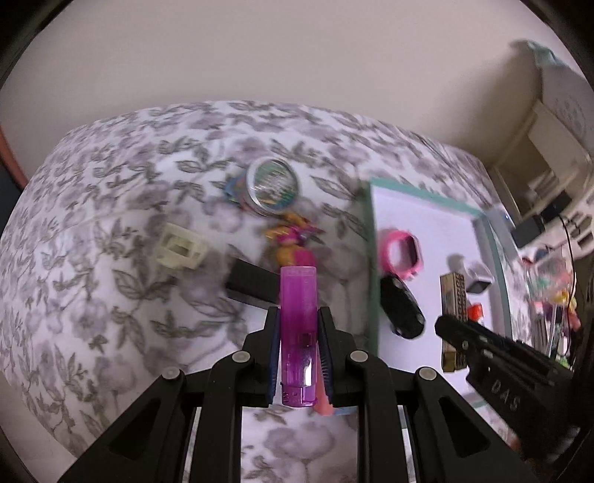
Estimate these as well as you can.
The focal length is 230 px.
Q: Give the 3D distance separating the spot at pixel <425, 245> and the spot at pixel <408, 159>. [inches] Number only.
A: 7.4
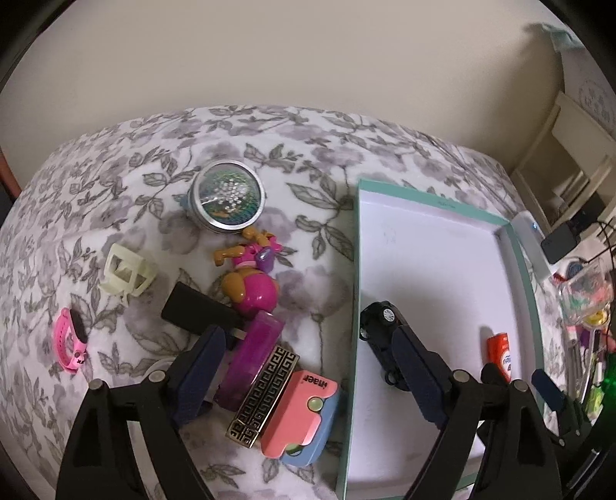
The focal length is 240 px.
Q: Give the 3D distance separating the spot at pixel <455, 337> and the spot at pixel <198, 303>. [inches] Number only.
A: 8.6
